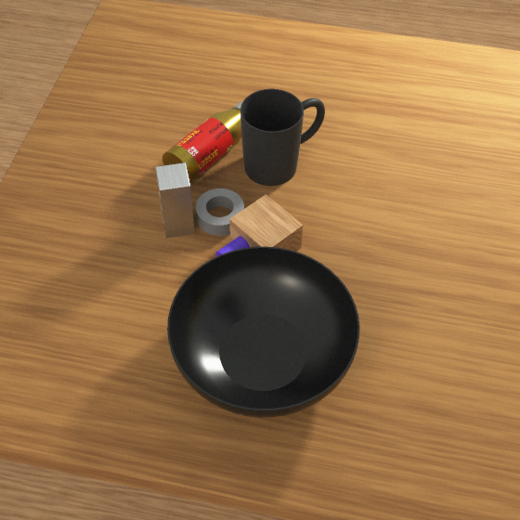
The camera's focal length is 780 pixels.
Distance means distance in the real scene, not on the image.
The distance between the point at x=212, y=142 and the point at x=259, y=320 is 23.5 cm.
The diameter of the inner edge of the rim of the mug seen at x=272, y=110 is 6.9 cm.
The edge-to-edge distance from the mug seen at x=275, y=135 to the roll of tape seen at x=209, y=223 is 3.9 cm.
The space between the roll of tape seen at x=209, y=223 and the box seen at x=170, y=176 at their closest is 0.5 cm.
